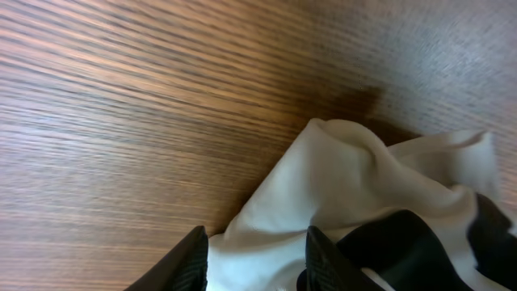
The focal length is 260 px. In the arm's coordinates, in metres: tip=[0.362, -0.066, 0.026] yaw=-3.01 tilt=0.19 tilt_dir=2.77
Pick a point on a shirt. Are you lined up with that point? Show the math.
Shirt: pixel (355, 186)
Spot straight below the gripper: (244, 175)
Offset right in the picture ≈ 0.042 m
Offset up in the picture ≈ 0.011 m, ignoring height (the point only appears below the landing spot because of the viewpoint)
Picture right, in the arm's axes = (cos(yaw), sin(yaw)) = (cos(-3.01), sin(-3.01)) = (-0.991, -0.131)
Picture up, in the arm's axes = (-sin(yaw), cos(yaw)) = (0.131, -0.991)
Move = offset right * picture right + offset up * picture up = 0.042 * (-0.991, -0.131) + 0.011 * (0.131, -0.991) = (-0.040, -0.016) m
Goal = tip + move = (0.362, -0.066) + (-0.040, -0.016) = (0.322, -0.082) m
Distance to move = sqrt((-0.040)^2 + (-0.016)^2) = 0.043 m
Lined up (within 0.02 m)? 0.043 >= 0.02, so no
